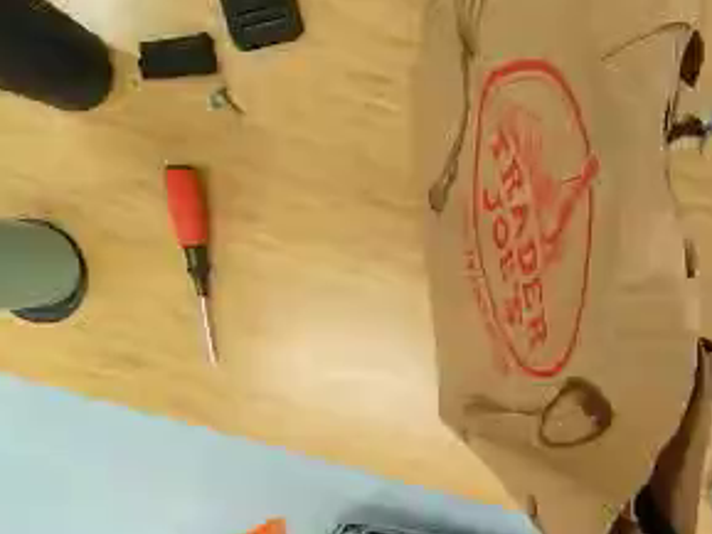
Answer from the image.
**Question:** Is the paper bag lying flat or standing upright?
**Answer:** Lying flat

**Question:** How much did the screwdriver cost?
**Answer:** Can't tell from the photo

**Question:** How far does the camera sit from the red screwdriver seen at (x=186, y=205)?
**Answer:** 58.7 cm

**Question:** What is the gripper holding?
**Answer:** Nothing that can be seen

